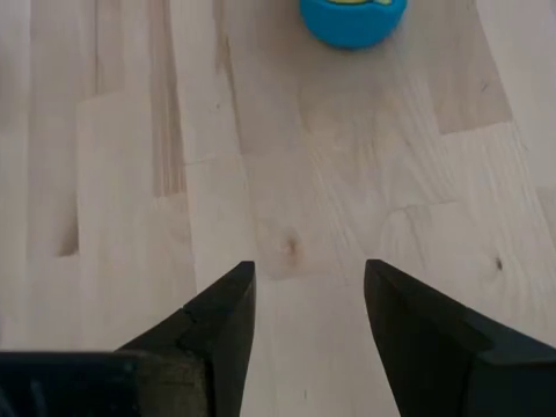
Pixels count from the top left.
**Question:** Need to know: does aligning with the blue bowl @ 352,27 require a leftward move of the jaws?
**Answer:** no

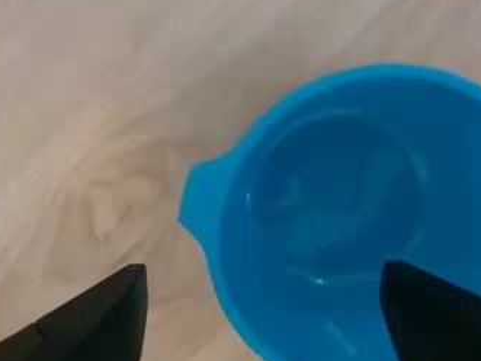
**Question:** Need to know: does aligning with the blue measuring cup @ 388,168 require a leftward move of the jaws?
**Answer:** no

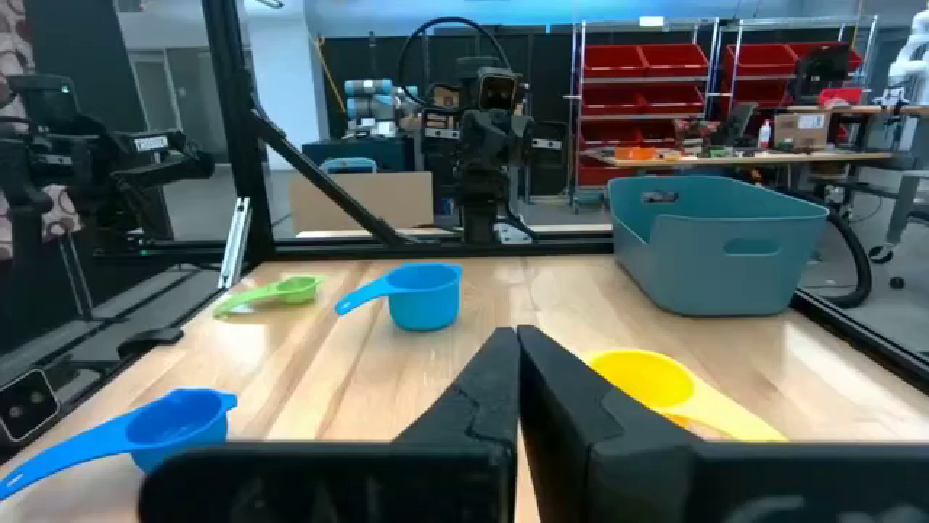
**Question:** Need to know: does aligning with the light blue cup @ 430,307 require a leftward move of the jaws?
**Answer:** yes

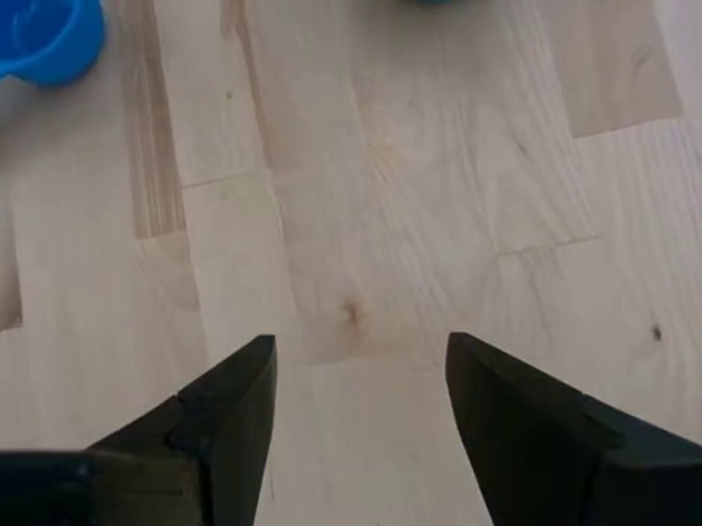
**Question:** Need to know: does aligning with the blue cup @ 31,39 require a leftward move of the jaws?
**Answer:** yes

